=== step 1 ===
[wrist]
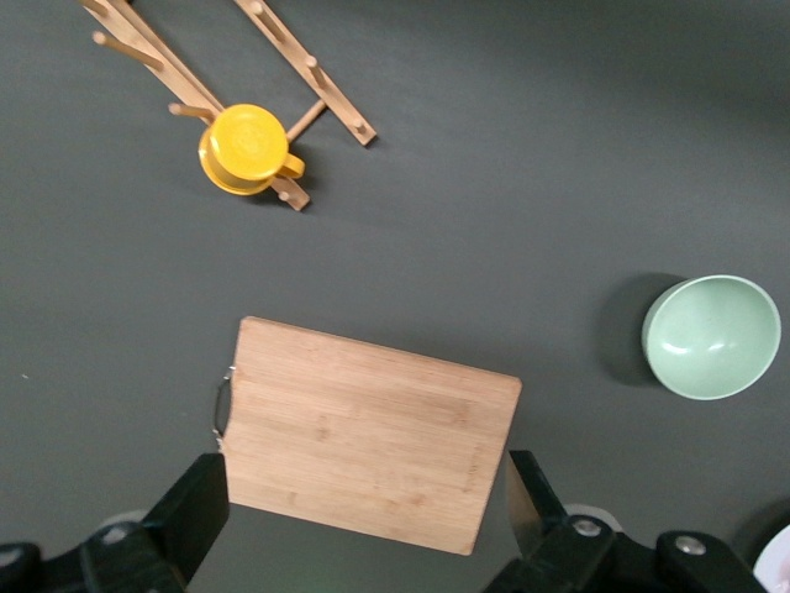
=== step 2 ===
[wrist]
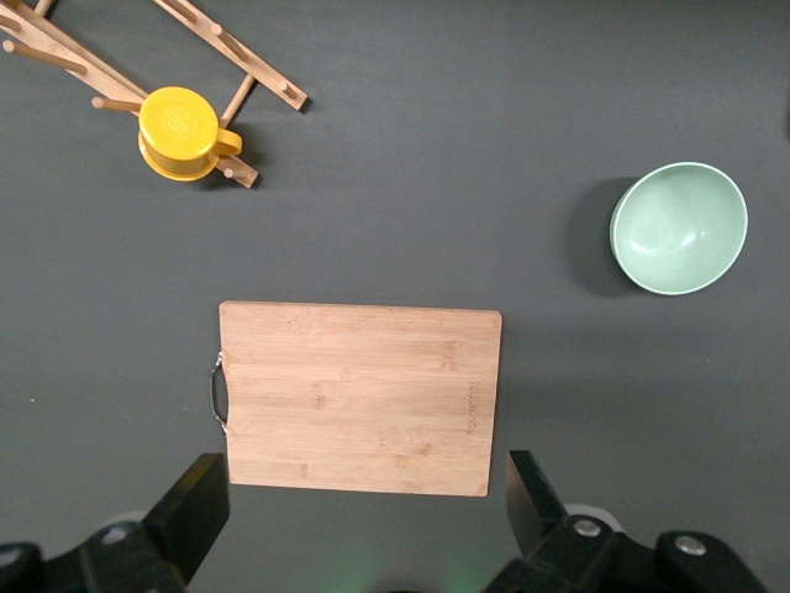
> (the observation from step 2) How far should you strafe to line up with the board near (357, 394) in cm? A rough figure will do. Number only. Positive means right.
-4
